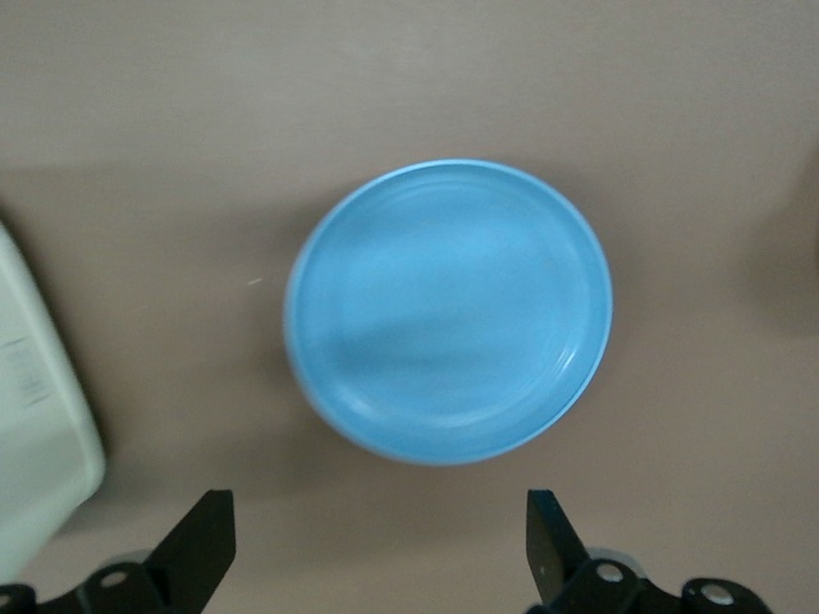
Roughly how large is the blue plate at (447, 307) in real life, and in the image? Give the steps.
Real span ~ 20.3 cm
Edges: (284, 312), (612, 312)
Span in pixels = 612 - 284 = 328 px
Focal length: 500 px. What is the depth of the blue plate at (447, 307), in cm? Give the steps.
Depth = focal length * real span / span in pixels = 500 * 20.3 / 328 = 30.9 cm
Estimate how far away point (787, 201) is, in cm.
32.1
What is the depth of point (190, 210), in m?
0.300
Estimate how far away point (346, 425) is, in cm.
32.8
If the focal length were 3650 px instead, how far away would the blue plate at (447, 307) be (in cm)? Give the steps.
Depth = focal length * real span / span in pixels = 3650 * 20.3 / 328 = 225.9 cm
